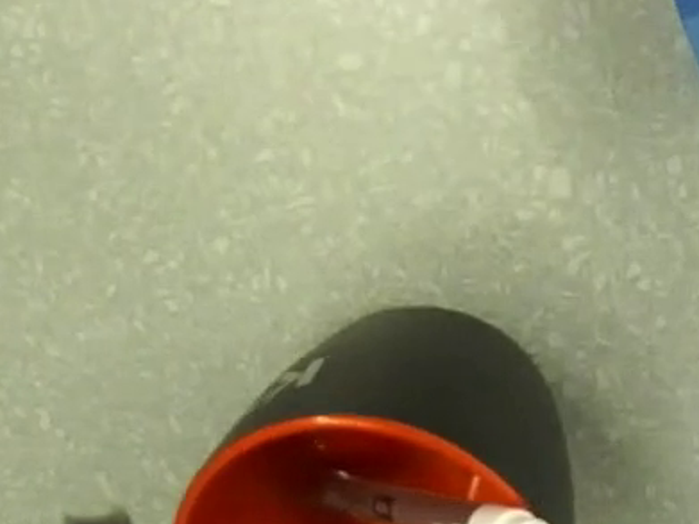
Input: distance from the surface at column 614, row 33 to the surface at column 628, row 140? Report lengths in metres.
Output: ~0.026 metres
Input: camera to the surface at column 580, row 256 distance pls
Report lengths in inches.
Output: ~13.4 inches
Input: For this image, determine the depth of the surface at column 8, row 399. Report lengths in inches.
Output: ~15.6 inches
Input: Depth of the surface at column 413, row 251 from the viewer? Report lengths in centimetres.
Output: ~35.0 centimetres
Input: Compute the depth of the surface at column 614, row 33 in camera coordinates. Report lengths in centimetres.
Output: ~32.1 centimetres
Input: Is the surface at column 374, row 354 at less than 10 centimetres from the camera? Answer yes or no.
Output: No
